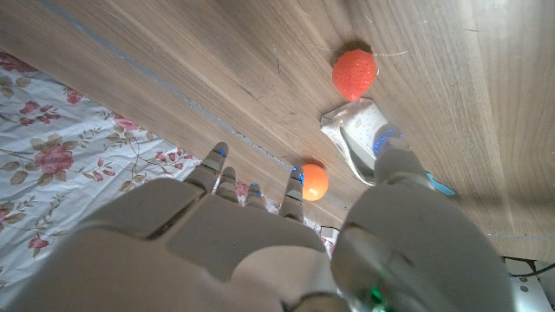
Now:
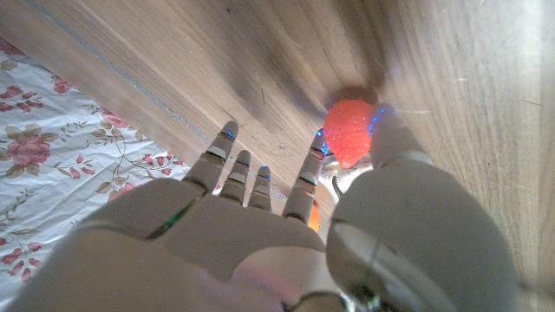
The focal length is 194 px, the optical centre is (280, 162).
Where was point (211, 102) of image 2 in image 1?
[230, 82]
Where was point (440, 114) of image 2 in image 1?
[415, 52]
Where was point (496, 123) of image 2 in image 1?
[452, 51]
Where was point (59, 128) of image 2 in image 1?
[77, 136]
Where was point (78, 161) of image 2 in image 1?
[99, 164]
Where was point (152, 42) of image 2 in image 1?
[181, 33]
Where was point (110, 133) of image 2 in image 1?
[123, 135]
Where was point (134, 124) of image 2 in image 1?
[145, 124]
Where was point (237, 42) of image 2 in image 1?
[259, 21]
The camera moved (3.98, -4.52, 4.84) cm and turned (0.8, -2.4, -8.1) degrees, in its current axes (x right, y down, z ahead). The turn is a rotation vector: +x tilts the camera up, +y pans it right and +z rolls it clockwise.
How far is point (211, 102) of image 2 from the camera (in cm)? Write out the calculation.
Match in image 1: (230, 82)
Lens distortion: small
Without the rotation = (230, 82) rotated by (-0.8, 2.4, 8.1) degrees = (250, 80)
Disparity in x = 250 - 211 = 39 px
Pixels from centre = 250 - 280 = -30 px
Depth = (focal length · move right - pixels from centre · move ahead) / disparity = (194 · 3.98 - (-30) · 4.84) / 39 = (772.12 - (-145.2)) / 39 = 917.32 / 39 = 23.5 cm
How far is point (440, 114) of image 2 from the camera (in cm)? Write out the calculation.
Match in image 1: (415, 52)
Lens distortion: small, but non-square pixels can throw off triangulation
Depth by eye ≈ 13.3 cm
